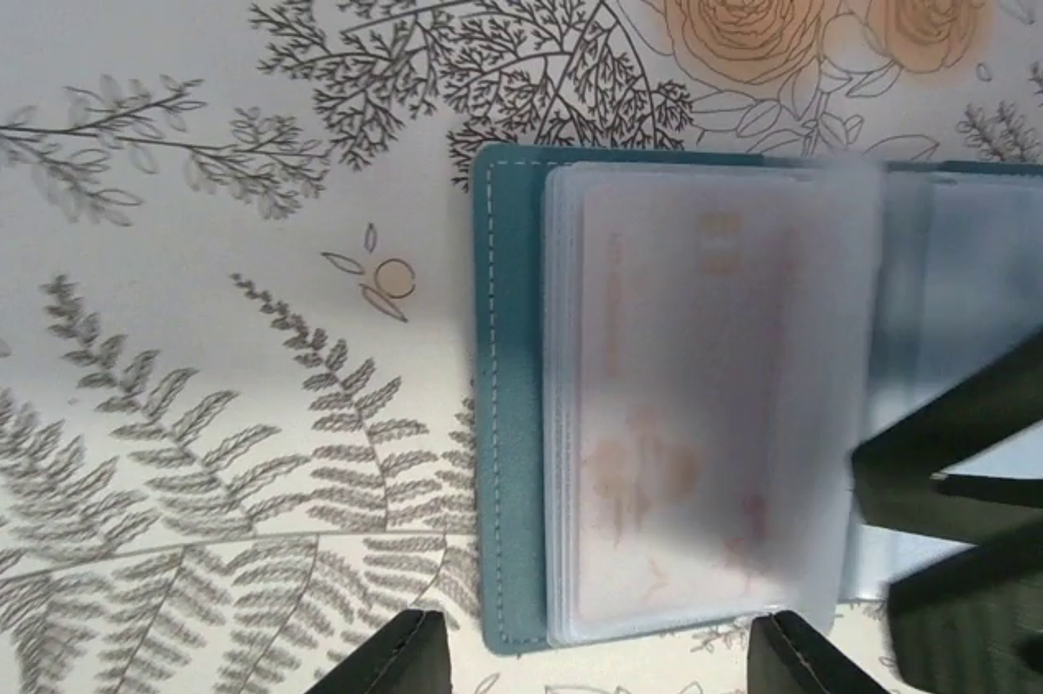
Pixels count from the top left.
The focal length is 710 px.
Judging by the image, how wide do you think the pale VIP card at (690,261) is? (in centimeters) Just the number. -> 4.1
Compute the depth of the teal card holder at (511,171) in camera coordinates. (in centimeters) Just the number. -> 13.0
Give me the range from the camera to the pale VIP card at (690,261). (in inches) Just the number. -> 5.4
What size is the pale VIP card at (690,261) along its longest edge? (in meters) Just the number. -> 0.091
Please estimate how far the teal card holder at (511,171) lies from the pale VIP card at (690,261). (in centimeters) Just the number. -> 3.8
